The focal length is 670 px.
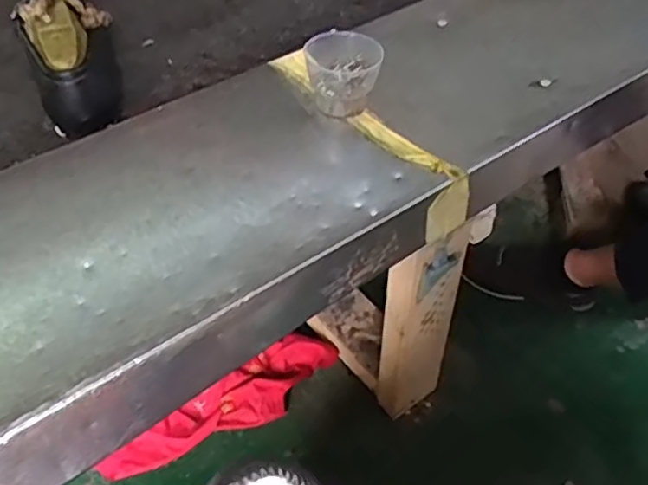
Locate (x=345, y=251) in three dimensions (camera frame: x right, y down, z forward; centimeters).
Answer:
(1.5, 0.6, 47.6)

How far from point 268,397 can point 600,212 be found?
72.5 centimetres

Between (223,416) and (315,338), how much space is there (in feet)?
0.691

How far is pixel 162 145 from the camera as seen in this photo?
0.536 m

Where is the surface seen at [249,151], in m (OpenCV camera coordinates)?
(-0.059, -0.072, 0.535)

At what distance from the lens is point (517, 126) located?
1.807 ft

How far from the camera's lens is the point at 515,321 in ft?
3.994

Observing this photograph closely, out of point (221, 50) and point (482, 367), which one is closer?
point (221, 50)

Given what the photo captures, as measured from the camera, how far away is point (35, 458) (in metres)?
0.381

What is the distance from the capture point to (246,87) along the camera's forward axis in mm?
595

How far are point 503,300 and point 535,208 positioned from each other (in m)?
0.302

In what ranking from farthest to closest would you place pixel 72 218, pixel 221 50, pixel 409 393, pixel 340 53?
pixel 409 393 → pixel 221 50 → pixel 340 53 → pixel 72 218

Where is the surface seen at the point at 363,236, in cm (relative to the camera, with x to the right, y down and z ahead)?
(2.8, -0.4, 48.0)

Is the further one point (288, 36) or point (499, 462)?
point (499, 462)

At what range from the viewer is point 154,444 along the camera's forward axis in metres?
1.090

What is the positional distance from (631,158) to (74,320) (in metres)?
1.331

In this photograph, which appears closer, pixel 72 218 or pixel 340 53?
pixel 72 218

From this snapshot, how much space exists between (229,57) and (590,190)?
0.912 metres

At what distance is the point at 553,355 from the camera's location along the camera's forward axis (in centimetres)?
118.2

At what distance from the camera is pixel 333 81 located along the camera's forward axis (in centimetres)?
55.1

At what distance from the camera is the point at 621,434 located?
109.8 cm

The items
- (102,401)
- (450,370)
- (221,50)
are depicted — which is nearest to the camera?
(102,401)

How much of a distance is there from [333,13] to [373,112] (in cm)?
24.7
